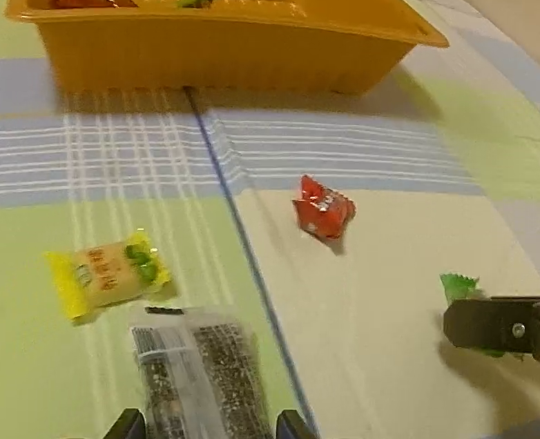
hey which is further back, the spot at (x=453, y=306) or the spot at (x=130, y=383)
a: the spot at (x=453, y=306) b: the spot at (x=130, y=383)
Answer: a
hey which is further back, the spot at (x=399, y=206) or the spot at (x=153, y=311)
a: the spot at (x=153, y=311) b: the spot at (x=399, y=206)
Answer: b
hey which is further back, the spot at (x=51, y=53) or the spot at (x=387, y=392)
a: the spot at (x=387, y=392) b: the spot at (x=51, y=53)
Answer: b
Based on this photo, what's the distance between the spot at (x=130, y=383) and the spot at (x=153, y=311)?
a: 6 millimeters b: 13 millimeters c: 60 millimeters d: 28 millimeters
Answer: d
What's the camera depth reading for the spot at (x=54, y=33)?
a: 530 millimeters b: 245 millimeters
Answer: b
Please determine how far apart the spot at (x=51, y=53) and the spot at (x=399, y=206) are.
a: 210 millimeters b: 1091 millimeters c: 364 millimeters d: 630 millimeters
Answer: a
